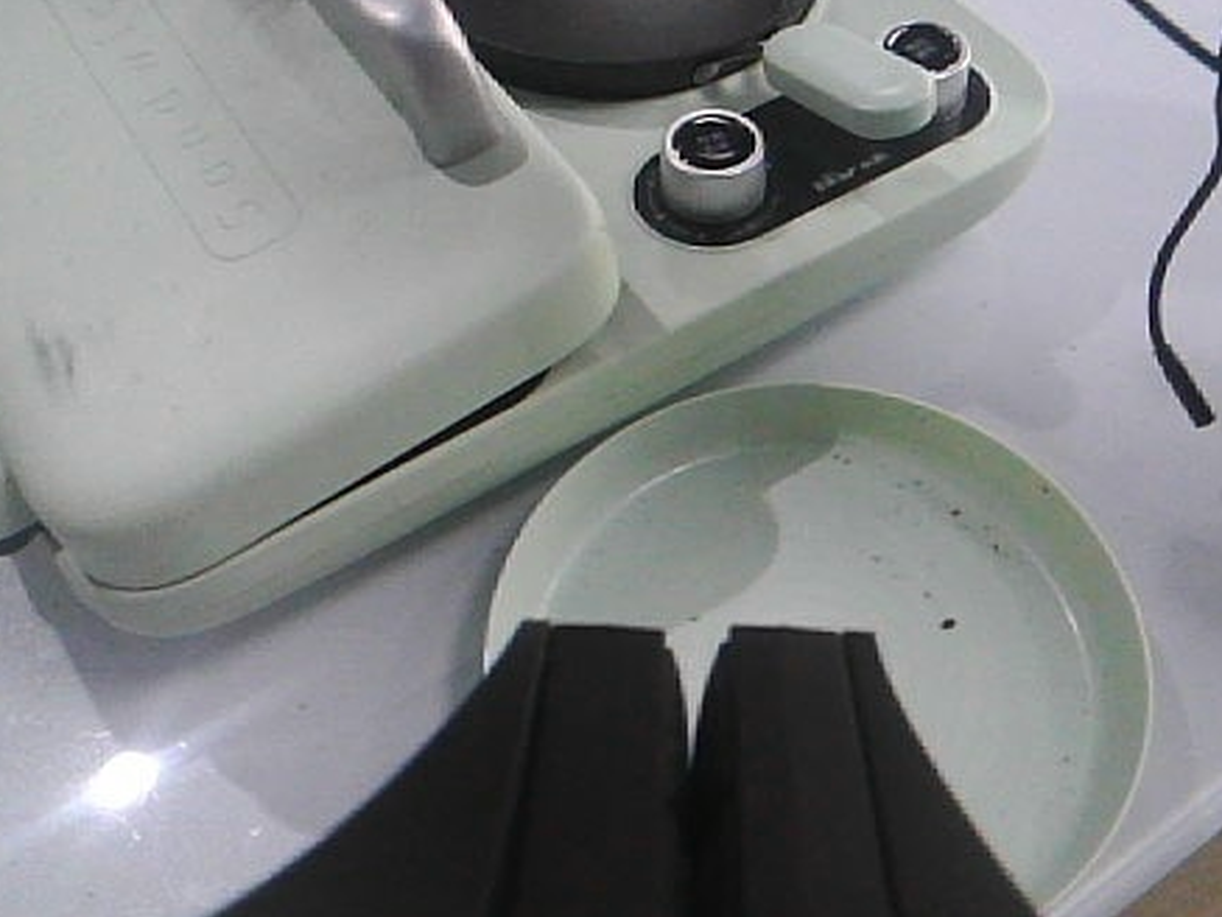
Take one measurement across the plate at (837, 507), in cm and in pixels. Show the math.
True span ~ 17.9 cm
Edge pixels: (572, 469), (1145, 729)
Span in pixels = sqrt((1145 - 572)**2 + (729 - 469)**2) = 629 px
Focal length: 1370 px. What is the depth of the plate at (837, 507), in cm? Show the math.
Depth = focal length * true span / span in pixels = 1370 * 17.9 / 629 = 39.0 cm
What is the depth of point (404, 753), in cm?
38.4
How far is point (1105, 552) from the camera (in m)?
0.40
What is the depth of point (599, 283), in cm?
37.4
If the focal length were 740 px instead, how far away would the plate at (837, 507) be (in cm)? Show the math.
Depth = focal length * true span / span in pixels = 740 * 17.9 / 629 = 21.1 cm
